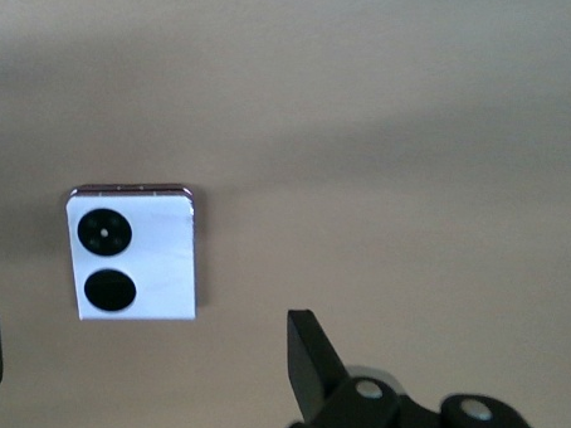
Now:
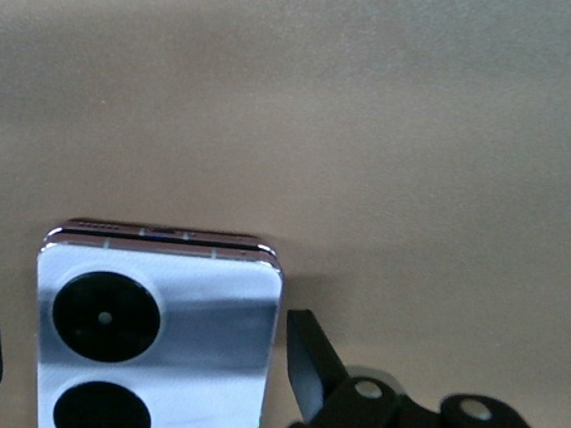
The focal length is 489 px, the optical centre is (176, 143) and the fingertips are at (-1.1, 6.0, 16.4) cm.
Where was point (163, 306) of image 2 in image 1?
[132, 224]
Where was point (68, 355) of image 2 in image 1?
[87, 255]
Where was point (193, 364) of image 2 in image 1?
[153, 254]
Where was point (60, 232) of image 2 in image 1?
[77, 192]
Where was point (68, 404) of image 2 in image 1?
[91, 283]
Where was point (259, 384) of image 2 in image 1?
[190, 262]
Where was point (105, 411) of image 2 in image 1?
[111, 284]
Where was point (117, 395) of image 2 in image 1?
[116, 275]
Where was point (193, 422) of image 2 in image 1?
[158, 287]
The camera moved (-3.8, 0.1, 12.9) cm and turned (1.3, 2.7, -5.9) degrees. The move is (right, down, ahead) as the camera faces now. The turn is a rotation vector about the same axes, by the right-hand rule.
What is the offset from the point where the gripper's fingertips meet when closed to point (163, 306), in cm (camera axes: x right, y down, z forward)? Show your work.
In image 1: (132, 224)
Lens distortion: small
Without the rotation = (132, 224) rotated by (-1.3, -2.7, 5.9) degrees = (100, 230)
Disparity in y = 230 - 306 = -76 px
Pixels from centre = 230 - 143 = 87 px
Depth = (focal length · move down - pixels from centre · move ahead) / disparity = (489 · 0.1 - 87 · 12.9) / (-76) = (48.9 - 1122.3) / (-76) = -1073.4 / (-76) = 14.1 cm
Right of the camera = (x - centre x) · depth / focal length = (163 - 176) · 14.1 / 489 = -0.4 cm
Down from the camera = (y - centre y) · depth / focal length = (306 - 143) · 14.1 / 489 = 4.7 cm
Offset = (right, down, depth) - fingertips = (-0.4, 4.7, 14.1) - (-1.1, 6.0, 16.4) = (0.7, -1.3, -2.3) cm
Would closing now pinch that exact spot? maybe
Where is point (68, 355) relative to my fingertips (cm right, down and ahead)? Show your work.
In image 1: (87, 255)
Lens distortion: small
Without the rotation = (87, 255) rotated by (-1.3, -2.7, 5.9) degrees = (51, 257)
Disparity in y = 257 - 355 = -98 px
Pixels from centre = 257 - 143 = 114 px
Depth = (focal length · move down - pixels from centre · move ahead) / disparity = (489 · 0.1 - 114 · 12.9) / (-98) = (48.9 - 1470.6) / (-98) = -1421.7 / (-98) = 14.5 cm
Right of the camera = (x - centre x) · depth / focal length = (68 - 176) · 14.5 / 489 = -3.2 cm
Down from the camera = (y - centre y) · depth / focal length = (355 - 143) · 14.5 / 489 = 6.3 cm
Offset = (right, down, depth) - fingertips = (-3.2, 6.3, 14.5) - (-1.1, 6.0, 16.4) = (-2.1, 0.3, -1.9) cm
Would closing now pinch that exact spot? maybe
